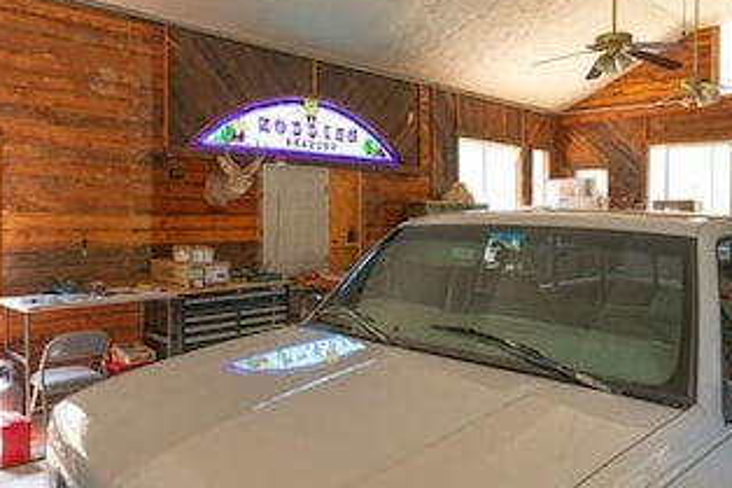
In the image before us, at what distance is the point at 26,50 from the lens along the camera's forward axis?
15.9 feet

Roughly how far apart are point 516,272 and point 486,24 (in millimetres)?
6309

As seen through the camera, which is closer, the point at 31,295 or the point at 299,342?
the point at 299,342

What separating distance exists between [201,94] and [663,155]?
308 inches

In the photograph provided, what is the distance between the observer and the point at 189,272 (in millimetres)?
5420

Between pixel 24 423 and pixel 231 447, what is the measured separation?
127 inches

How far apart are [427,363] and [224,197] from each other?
4614 mm

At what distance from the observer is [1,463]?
3.88 meters

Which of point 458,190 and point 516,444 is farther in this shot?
point 458,190

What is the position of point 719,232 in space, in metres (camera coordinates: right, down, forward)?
(1.07, -0.04, 2.10)

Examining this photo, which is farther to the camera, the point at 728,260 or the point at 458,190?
the point at 458,190

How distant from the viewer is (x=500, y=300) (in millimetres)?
2102

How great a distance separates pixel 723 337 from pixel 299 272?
18.3ft

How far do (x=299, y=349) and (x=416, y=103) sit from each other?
6943mm

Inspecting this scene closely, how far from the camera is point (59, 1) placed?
4.97m

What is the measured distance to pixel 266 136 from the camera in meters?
6.65

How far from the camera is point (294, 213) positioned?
7.06 meters

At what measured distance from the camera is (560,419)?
1.51 m

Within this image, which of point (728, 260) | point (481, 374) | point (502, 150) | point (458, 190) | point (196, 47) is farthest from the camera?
point (502, 150)

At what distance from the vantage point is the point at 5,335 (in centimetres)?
483

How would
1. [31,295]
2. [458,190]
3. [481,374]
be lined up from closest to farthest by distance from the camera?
[481,374]
[31,295]
[458,190]

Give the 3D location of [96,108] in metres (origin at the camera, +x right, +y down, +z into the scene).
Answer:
(-2.27, -1.14, 5.27)

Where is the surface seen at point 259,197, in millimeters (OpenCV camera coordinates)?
(-1115, -489, 6665)
